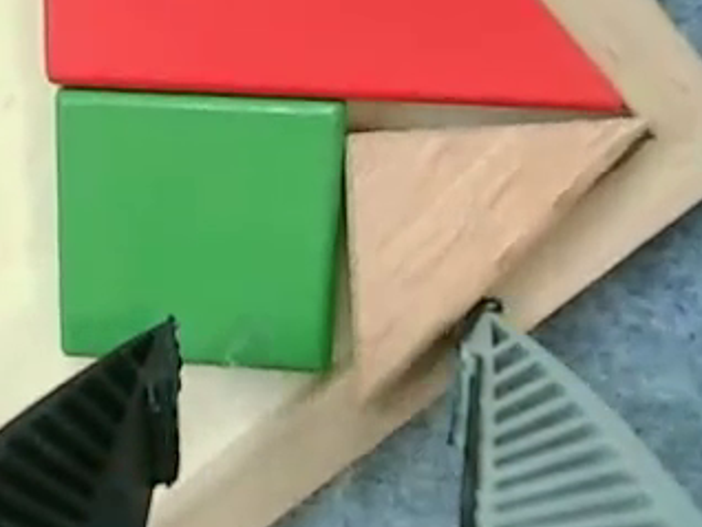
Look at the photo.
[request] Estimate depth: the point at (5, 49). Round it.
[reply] 12 cm.
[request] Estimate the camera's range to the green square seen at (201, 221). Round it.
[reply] 12 cm.
